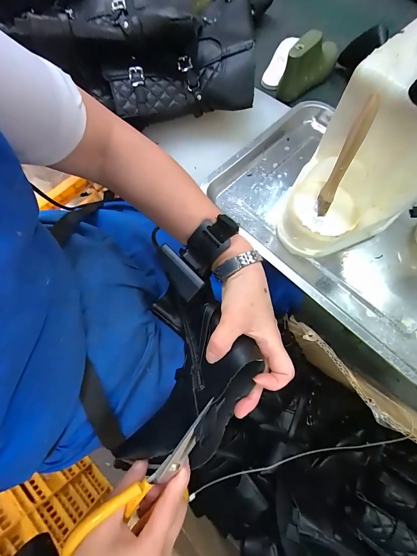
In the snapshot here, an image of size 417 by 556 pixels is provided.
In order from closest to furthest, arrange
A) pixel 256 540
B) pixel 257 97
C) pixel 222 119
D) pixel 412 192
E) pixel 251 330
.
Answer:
pixel 251 330 < pixel 412 192 < pixel 222 119 < pixel 257 97 < pixel 256 540

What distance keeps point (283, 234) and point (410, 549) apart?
1.521 feet

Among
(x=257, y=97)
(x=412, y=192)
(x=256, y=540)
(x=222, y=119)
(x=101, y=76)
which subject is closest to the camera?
(x=412, y=192)

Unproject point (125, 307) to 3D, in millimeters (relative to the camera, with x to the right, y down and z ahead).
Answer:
(-104, 37, 318)

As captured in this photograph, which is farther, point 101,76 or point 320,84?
point 320,84

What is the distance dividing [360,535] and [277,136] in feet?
2.051

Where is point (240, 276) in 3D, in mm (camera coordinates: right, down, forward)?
(31, -2, 249)

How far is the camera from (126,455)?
9.67 inches

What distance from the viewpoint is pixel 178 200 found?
0.844ft

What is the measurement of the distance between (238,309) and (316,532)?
0.389 meters

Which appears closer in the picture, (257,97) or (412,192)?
(412,192)

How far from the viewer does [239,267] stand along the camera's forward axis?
25.2 cm

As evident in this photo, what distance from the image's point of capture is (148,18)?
1.081ft

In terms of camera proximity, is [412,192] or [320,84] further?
[320,84]

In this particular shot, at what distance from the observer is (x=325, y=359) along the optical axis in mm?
554

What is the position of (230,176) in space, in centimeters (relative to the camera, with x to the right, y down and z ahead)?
(3.3, -15.2, 38.4)

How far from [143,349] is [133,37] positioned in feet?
1.337

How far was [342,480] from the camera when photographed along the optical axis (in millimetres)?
455

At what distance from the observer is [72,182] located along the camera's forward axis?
0.526 m

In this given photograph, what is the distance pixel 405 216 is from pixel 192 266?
0.336 meters

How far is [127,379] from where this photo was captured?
11.84 inches

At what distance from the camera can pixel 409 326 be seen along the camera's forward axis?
319 millimetres

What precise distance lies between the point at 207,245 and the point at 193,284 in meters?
0.045
